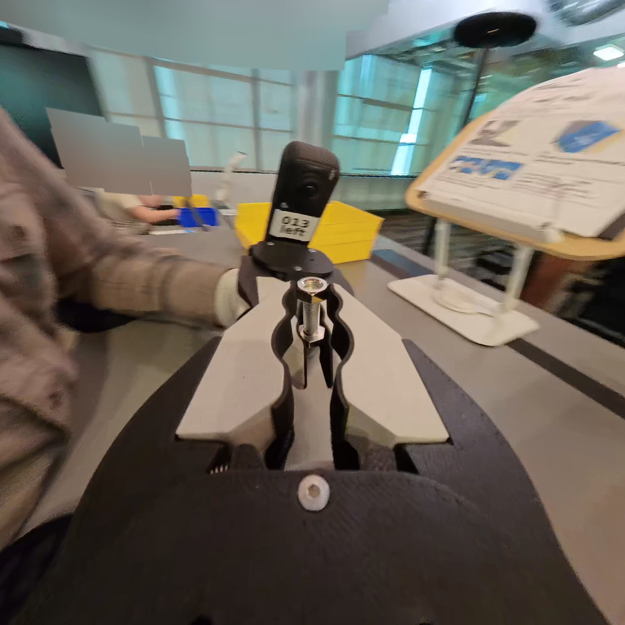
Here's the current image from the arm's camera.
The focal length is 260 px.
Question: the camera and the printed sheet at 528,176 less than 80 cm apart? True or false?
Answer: True.

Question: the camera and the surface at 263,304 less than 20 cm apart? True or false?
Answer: True.

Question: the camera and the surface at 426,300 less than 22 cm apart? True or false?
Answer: False.

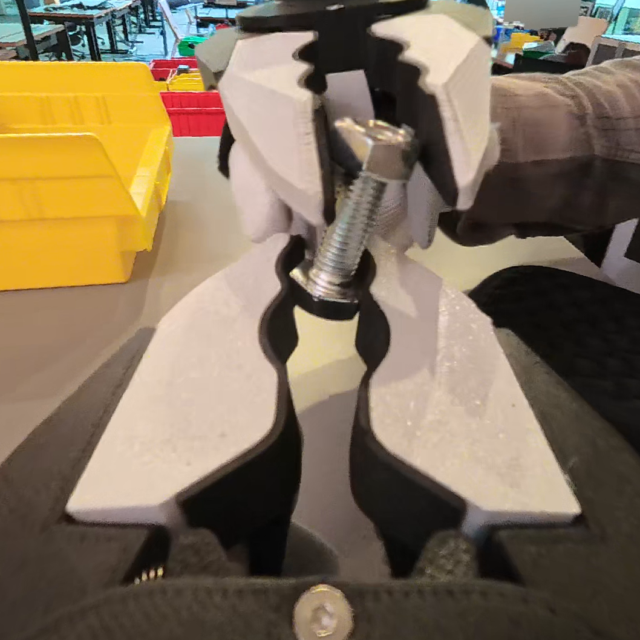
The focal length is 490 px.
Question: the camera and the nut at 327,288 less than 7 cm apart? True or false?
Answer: False.

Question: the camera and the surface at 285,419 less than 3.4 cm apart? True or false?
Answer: False.

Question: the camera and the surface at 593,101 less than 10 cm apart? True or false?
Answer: False.

